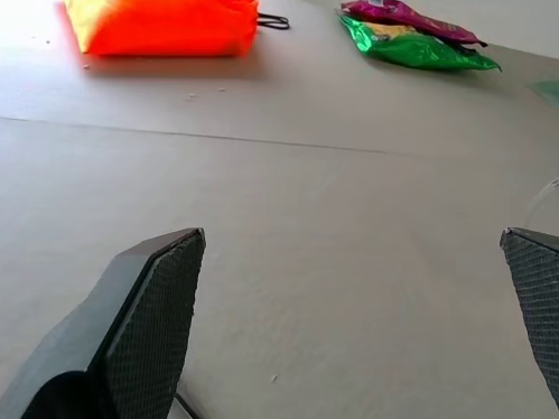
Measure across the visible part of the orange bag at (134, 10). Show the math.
True size: about 16.0 cm
Endpoints: (67, 10), (257, 10)
Size in the image = 257 - 67 = 190 px
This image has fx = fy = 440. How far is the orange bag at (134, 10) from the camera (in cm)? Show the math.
Depth = focal length * true size / size in the image = 440 * 16.0 / 190 = 37.1 cm
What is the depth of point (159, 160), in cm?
25.6
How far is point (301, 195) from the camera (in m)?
0.267
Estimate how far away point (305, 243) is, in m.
0.234
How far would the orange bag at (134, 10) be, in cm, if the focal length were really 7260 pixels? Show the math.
Depth = focal length * true size / size in the image = 7260 * 16.0 / 190 = 611.4 cm
